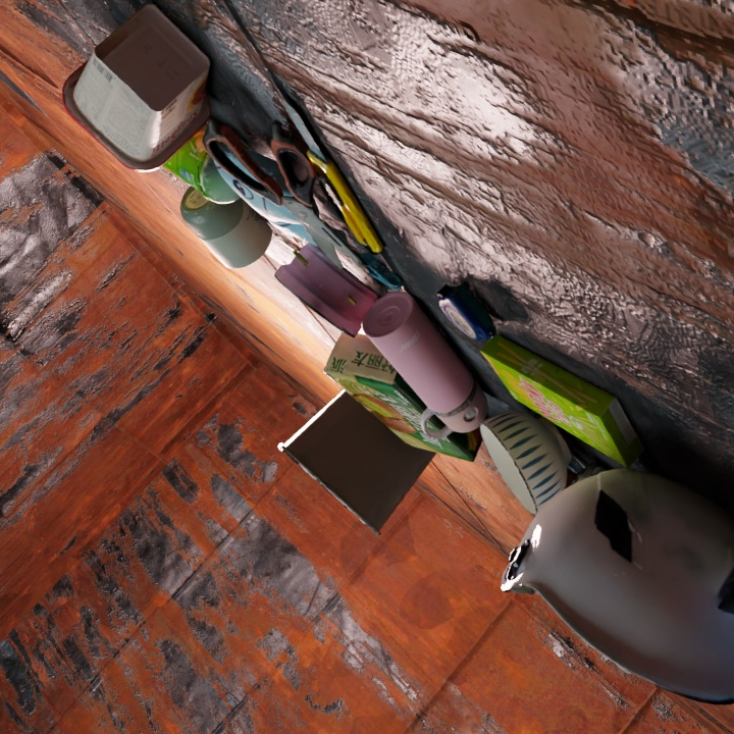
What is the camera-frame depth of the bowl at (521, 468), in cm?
101.3
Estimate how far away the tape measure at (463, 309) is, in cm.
84.7
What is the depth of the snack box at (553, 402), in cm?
85.5
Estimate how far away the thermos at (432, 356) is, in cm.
106.9
